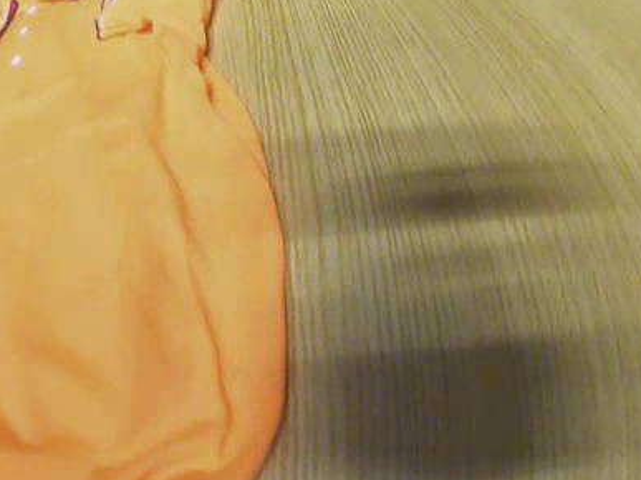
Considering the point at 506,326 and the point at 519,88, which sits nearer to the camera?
the point at 506,326

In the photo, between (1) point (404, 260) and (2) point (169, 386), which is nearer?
(2) point (169, 386)

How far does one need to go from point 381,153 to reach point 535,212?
6.3cm

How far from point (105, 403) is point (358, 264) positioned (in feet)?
0.320

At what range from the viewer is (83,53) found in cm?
28.6

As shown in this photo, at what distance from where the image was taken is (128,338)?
0.162 m

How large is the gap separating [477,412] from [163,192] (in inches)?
5.52

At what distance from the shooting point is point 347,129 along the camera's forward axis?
0.701 feet

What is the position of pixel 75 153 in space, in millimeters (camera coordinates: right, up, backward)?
(-108, 49, -224)

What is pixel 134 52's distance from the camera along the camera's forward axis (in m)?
0.273

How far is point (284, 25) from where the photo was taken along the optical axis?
0.887ft

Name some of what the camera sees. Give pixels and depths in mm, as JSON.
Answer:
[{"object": "collar", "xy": [55, 10], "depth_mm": 346}]

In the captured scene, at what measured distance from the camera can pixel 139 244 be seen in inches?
7.23

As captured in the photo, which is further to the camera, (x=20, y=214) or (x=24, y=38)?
(x=24, y=38)

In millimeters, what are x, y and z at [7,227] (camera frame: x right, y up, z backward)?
(-135, 10, -204)

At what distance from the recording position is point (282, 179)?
0.203 m

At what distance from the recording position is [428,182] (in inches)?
7.58

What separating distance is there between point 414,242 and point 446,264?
1.4cm
